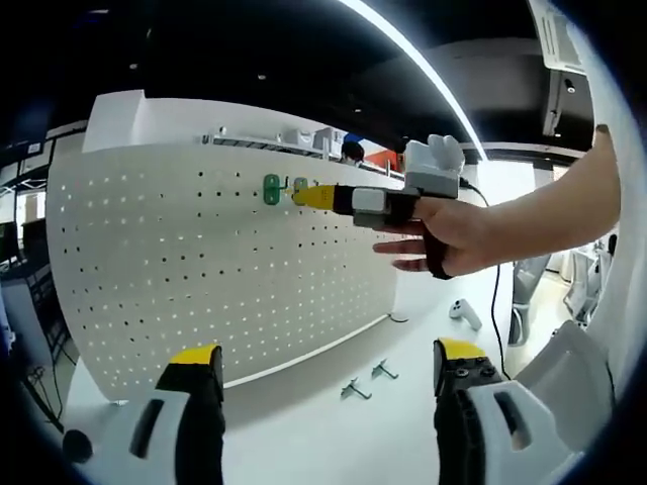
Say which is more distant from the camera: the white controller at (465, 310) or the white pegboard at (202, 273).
the white controller

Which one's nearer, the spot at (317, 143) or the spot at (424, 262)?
the spot at (424, 262)

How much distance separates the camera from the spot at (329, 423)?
approx. 230 millimeters

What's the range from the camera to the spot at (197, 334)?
approx. 244 millimeters

